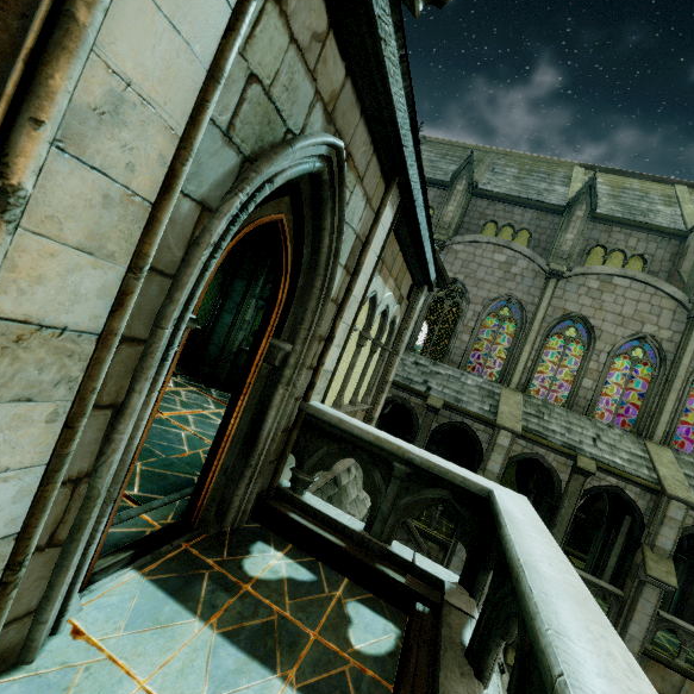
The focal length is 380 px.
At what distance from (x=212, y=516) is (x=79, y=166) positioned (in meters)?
3.10

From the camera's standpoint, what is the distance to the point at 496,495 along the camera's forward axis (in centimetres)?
328

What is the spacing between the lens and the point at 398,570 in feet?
11.9

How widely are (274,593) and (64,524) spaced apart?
5.88 feet

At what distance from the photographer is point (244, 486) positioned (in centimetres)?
354

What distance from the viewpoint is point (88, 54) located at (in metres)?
1.11

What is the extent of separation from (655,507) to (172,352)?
738 inches

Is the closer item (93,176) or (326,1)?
(93,176)

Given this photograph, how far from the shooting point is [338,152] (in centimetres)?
282

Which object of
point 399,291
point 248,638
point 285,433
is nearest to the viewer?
point 248,638

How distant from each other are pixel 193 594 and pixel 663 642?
2039 cm

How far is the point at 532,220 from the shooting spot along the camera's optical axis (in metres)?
23.0

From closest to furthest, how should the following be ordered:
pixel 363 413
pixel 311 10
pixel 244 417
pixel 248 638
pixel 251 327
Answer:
pixel 311 10 → pixel 248 638 → pixel 244 417 → pixel 363 413 → pixel 251 327

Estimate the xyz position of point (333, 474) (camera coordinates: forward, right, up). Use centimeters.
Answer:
(616, -22, -203)

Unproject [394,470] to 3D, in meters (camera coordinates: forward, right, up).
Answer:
(3.79, 0.46, -1.21)

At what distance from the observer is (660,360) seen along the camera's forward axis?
17.8m

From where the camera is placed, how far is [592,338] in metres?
18.6

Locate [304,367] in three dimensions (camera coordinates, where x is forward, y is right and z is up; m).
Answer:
(3.67, -0.42, -0.19)

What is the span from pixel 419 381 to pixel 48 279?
689 inches

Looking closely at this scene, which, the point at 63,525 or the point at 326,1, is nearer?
the point at 63,525

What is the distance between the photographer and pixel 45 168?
3.75ft

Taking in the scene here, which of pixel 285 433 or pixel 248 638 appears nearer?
pixel 248 638

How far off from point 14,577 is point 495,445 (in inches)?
653
